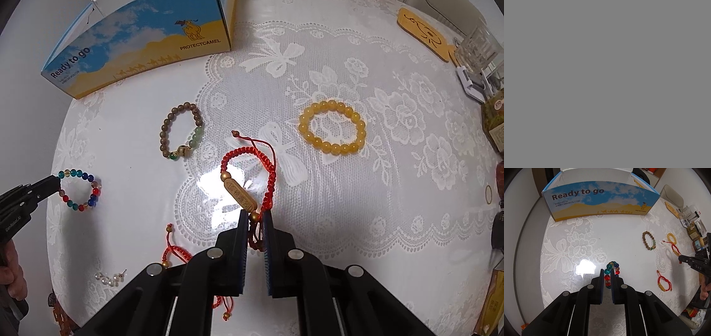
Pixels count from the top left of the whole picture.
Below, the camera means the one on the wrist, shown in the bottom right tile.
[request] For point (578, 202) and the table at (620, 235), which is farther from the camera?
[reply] The table at (620, 235) lies farther out.
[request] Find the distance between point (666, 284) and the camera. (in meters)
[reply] Around 0.196 m.
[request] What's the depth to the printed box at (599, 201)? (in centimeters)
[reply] It's about 18.0 cm away.
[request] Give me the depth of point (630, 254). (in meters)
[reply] That's 0.206 m.
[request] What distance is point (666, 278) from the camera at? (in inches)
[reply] Estimated at 8.0 in.
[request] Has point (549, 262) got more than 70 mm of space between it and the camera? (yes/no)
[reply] Yes.
